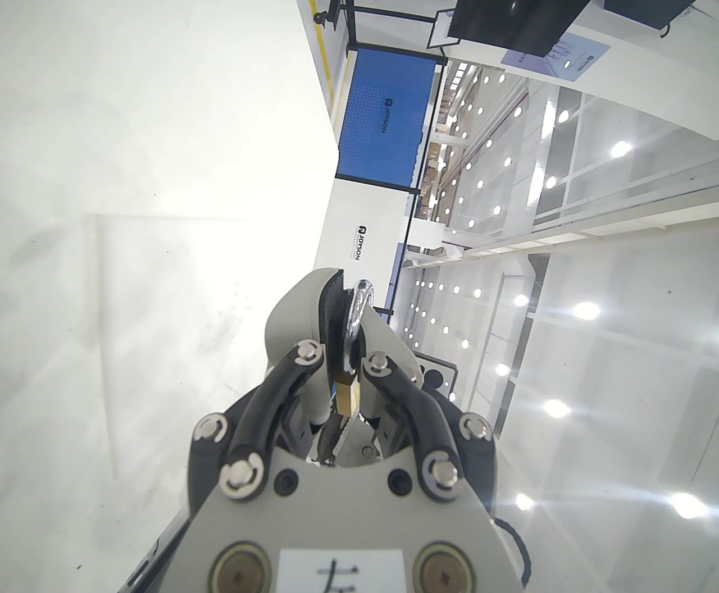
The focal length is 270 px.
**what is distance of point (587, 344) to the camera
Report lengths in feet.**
17.0 ft

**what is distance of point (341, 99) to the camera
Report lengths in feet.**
9.9 ft

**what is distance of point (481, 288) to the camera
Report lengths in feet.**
25.0 ft

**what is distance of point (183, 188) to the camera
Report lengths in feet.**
0.6 ft

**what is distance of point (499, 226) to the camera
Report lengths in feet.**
22.6 ft

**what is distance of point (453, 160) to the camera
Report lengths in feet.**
25.5 ft

